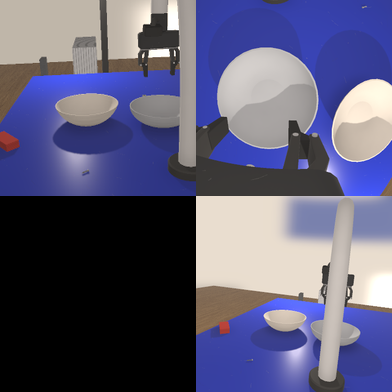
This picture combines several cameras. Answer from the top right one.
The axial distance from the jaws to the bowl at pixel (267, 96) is 13.9 centimetres.
